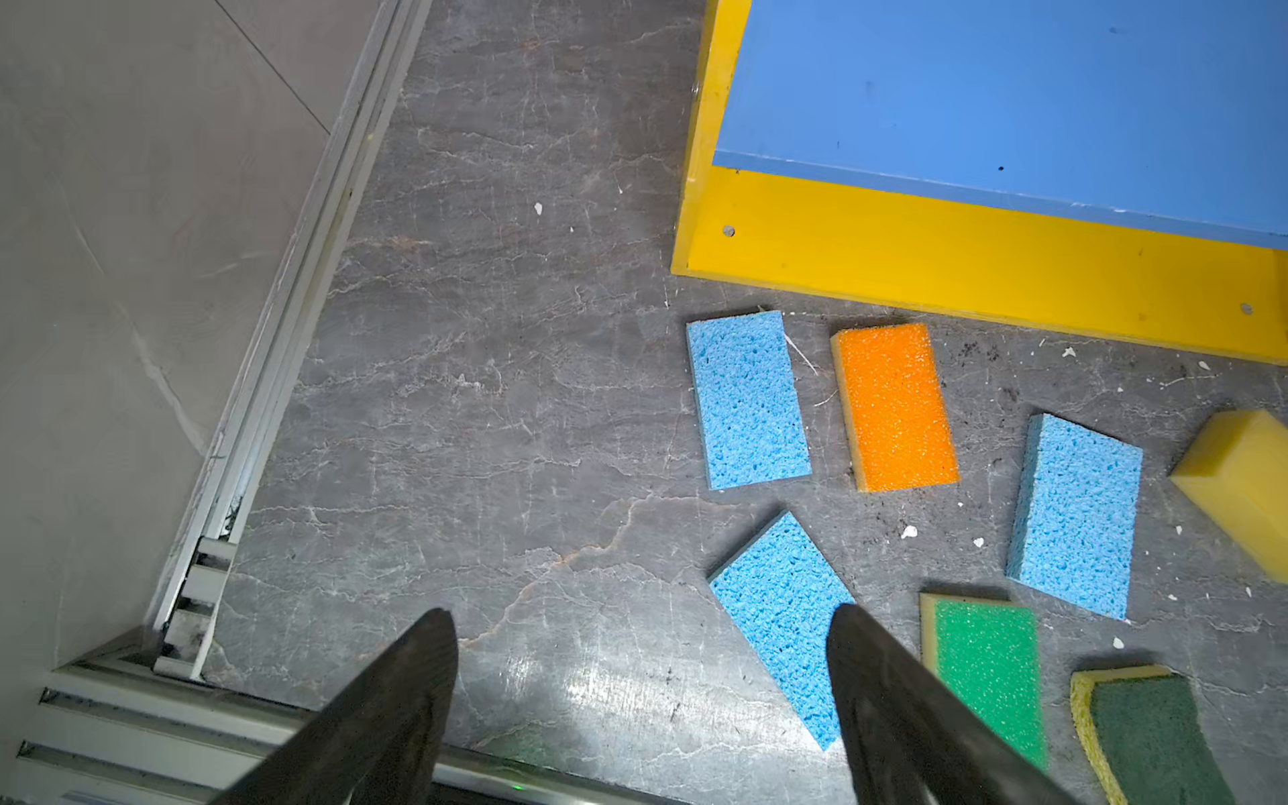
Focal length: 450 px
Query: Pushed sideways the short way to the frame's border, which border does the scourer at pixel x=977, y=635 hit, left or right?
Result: right
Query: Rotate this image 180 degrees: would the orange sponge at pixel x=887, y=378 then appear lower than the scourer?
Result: yes
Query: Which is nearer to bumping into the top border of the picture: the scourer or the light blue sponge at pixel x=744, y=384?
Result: the light blue sponge
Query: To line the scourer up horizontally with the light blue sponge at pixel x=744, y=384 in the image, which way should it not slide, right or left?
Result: right
